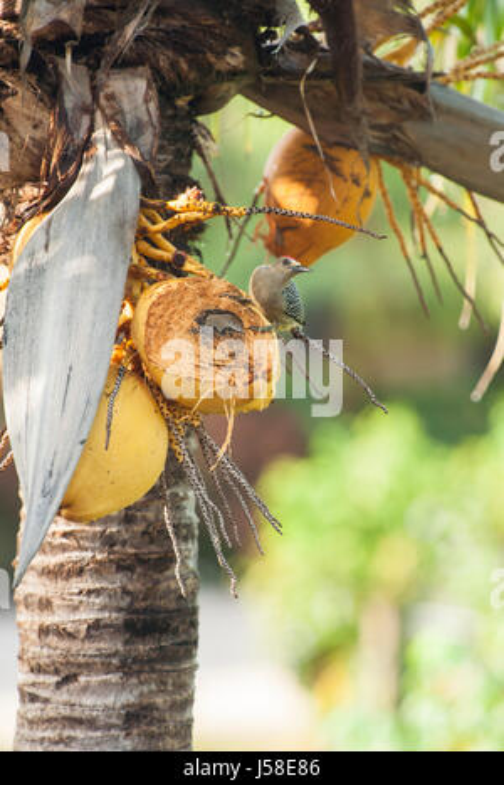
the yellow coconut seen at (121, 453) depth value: 2.0 meters
